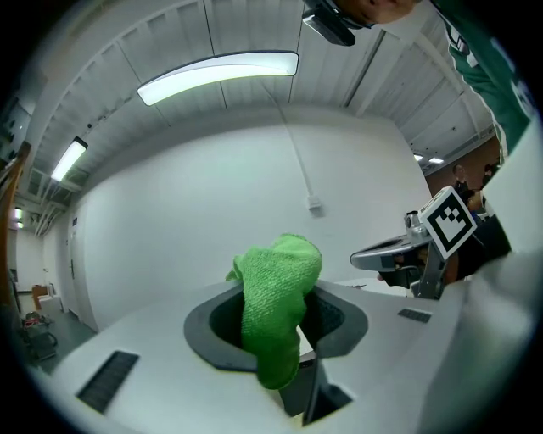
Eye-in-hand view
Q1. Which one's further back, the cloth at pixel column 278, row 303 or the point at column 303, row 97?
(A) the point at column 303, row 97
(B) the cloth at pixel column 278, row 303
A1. A

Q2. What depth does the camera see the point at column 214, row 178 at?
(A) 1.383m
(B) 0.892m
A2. B

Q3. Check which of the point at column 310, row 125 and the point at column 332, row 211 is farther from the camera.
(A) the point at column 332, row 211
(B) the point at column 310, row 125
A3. B

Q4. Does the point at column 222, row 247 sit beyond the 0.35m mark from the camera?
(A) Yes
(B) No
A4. A

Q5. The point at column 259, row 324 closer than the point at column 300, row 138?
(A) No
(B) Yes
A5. B

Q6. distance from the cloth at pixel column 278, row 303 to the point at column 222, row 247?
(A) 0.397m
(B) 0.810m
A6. B

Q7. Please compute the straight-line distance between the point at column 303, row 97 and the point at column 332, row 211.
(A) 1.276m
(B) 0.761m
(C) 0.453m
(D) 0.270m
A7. A

